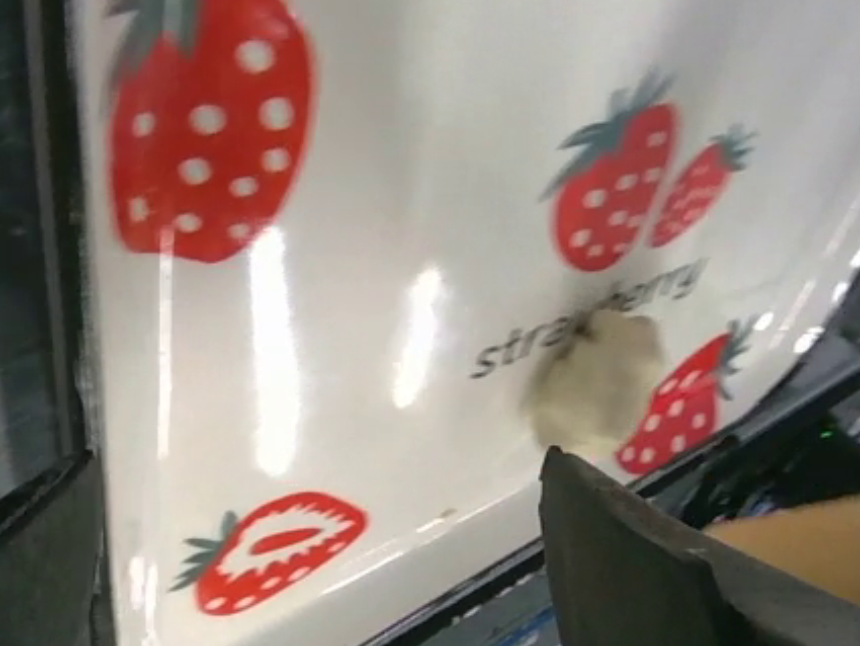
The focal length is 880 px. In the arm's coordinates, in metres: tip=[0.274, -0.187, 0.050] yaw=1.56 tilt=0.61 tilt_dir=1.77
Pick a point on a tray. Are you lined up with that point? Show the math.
Tray: at (488, 102)
Spot straight below the gripper: (198, 325)
Offset right in the picture ≈ 0.073 m
Offset up in the picture ≈ 0.028 m
Picture right, in the arm's axes = (cos(yaw), sin(yaw)) = (cos(1.56), sin(1.56)) = (0.011, 1.000)
Picture up, in the arm's axes = (-sin(yaw), cos(yaw)) = (-1.000, 0.011)
Move = offset right × picture right + offset up × picture up = 0.073 × (0.011, 1.000) + 0.028 × (-1.000, 0.011) = (-0.027, 0.073) m
Target = tip + move = (0.274, -0.187) + (-0.027, 0.073) = (0.247, -0.114) m
Distance to move = √((-0.027)² + 0.073²) = 0.078 m
Lined up (within 0.02 m)? 0.078 ≥ 0.02, so no
